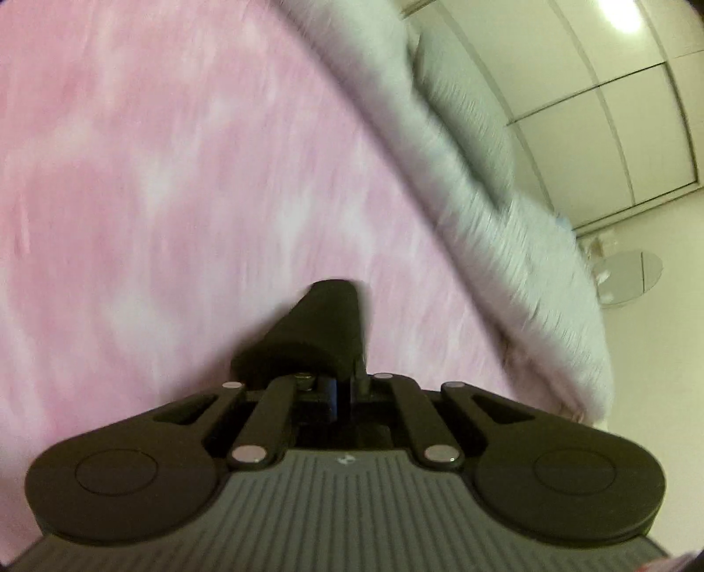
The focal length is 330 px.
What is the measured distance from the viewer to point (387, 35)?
512mm

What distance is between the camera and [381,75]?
50.0cm

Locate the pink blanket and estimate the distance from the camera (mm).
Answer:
[154,176], 233 mm

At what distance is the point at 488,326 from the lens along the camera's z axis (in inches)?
29.19

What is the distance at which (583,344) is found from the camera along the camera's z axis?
2.242 ft

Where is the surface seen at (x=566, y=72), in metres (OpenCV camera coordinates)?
(1.253, -1.192, 1.266)

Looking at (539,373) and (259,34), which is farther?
(539,373)

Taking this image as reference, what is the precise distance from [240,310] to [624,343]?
1.659m

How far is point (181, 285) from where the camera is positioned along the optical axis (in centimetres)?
23.2

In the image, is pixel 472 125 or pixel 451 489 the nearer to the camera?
pixel 451 489

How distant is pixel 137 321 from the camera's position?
0.641 feet

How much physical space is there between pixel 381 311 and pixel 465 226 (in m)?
0.301

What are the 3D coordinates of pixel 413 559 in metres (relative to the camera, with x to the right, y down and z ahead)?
(0.010, 0.041, 0.035)

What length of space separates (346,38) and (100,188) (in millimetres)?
497

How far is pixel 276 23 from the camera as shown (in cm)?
43.4

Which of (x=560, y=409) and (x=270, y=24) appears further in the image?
(x=560, y=409)

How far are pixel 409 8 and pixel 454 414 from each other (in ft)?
6.936

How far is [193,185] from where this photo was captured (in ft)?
0.867
